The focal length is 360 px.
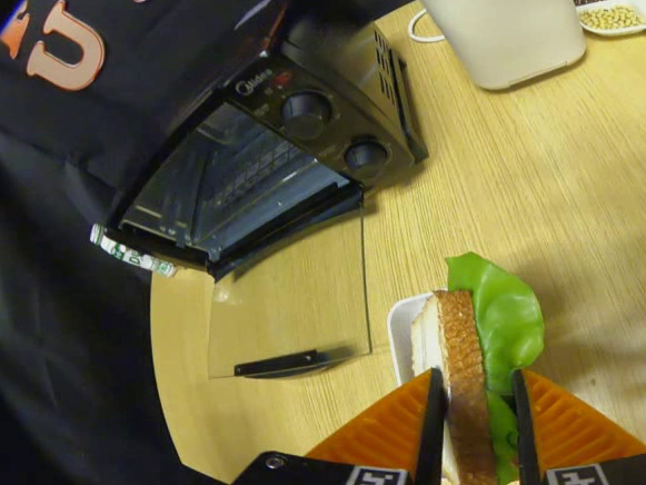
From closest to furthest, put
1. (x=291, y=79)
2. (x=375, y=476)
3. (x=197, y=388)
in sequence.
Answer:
(x=375, y=476)
(x=291, y=79)
(x=197, y=388)

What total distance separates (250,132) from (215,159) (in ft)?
0.248

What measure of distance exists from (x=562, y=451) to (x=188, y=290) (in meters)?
0.614

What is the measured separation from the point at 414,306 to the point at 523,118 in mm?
216

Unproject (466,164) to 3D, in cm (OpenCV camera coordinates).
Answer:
(12.5, -8.2, 30.1)

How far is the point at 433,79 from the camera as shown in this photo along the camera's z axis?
1.241 ft

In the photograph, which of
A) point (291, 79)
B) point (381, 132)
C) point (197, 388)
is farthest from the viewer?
point (197, 388)

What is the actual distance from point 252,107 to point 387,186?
0.171m

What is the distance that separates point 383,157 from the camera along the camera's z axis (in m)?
0.283

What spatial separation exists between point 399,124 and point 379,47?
5.56 inches

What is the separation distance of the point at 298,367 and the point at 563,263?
246 millimetres

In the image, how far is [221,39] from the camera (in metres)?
0.329

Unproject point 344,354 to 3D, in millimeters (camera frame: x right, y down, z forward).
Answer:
(13, 114, 318)

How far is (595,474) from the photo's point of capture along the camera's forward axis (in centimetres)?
4.9

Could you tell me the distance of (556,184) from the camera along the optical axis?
0.232 meters

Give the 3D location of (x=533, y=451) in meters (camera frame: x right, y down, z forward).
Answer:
(0.049, 0.067, 0.071)

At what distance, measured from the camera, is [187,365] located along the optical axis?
1.810 feet

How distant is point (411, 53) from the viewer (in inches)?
16.91

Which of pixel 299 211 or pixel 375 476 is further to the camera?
pixel 299 211

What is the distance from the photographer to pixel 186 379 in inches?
21.55

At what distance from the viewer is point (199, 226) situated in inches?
18.71

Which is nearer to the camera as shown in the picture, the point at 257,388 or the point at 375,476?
the point at 375,476
